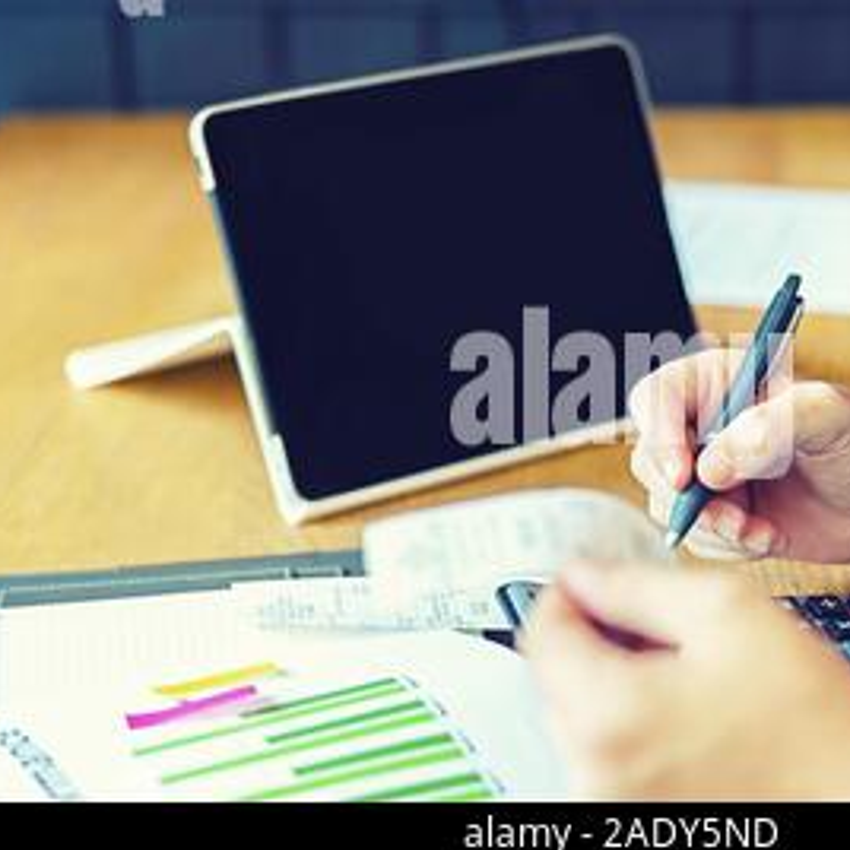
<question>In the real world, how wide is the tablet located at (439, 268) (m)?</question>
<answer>approx. 0.23 metres</answer>
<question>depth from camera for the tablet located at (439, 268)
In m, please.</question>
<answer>approx. 1.65 metres</answer>
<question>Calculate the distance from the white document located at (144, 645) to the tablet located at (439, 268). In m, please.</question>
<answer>approx. 0.30 metres</answer>
